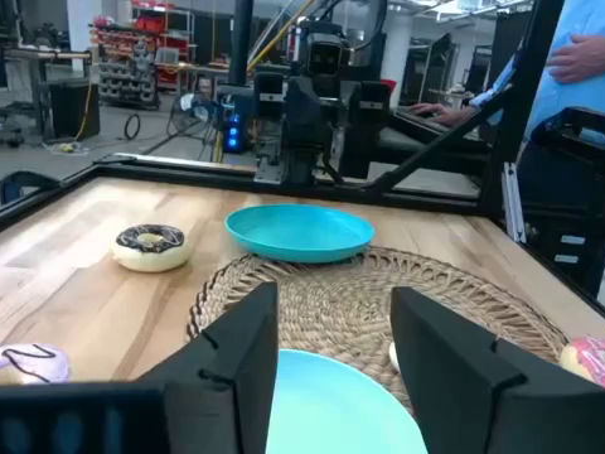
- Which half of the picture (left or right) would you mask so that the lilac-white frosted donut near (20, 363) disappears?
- Left.
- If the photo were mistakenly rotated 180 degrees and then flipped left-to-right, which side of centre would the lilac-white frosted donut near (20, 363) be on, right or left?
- Left.
